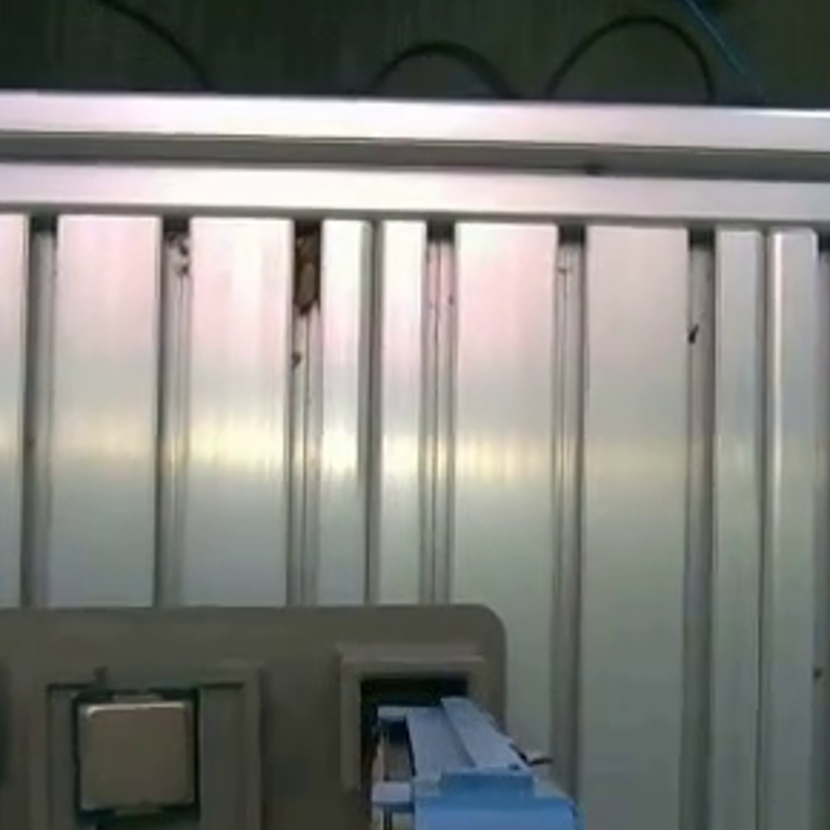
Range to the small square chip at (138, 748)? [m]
0.324 meters.

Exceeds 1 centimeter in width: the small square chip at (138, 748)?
Yes.

